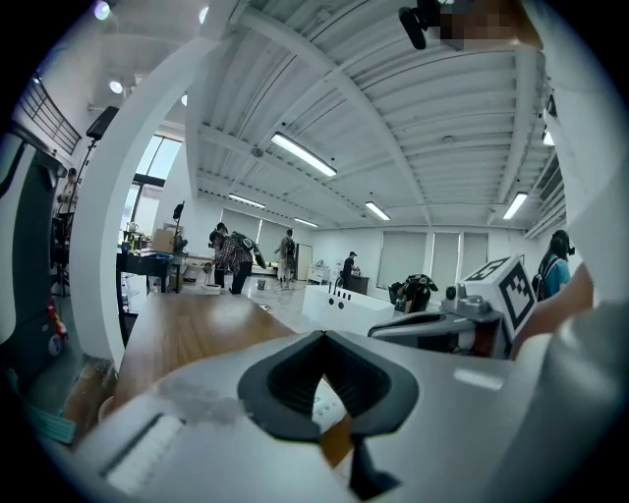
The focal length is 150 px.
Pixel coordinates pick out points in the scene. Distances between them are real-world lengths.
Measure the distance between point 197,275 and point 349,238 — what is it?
4.85 m

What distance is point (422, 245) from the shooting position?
4.01 metres

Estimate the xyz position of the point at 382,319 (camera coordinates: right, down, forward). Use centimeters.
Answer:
(91.9, 93.8, 193.9)

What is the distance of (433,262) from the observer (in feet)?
12.42

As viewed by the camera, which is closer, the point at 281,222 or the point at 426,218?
the point at 426,218

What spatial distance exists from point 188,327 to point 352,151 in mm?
2818

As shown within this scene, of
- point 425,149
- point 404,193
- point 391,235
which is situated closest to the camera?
point 425,149

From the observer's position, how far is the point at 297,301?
133.16 inches

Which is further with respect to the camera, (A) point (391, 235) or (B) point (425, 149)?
(A) point (391, 235)

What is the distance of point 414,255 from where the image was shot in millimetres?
4115

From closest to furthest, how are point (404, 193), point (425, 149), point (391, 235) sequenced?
point (425, 149) → point (404, 193) → point (391, 235)

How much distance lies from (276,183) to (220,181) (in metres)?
1.63

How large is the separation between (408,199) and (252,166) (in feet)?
12.49

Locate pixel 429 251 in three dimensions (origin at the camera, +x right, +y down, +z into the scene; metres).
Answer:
(3.333, -0.083, 3.849)

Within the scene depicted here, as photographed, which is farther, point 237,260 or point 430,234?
point 430,234

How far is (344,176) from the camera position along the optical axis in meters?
2.90

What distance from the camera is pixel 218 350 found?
0.36 m

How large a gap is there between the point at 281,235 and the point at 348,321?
3.82 metres

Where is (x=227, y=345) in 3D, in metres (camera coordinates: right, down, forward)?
(-0.299, 0.297, 0.396)

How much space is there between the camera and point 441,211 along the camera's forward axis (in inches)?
128.41

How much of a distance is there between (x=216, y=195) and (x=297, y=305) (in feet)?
15.93

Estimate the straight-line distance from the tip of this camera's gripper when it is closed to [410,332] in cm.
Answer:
7.8

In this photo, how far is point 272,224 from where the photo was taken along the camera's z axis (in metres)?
4.95

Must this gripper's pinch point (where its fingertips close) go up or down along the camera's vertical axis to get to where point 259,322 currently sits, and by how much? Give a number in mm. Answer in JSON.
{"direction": "down", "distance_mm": 257}

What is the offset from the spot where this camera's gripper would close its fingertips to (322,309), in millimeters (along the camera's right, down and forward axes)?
(60, 885, 2312)

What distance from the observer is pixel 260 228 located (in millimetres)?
4867

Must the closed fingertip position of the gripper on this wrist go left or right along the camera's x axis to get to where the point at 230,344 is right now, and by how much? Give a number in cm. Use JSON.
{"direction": "left", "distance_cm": 30.2}
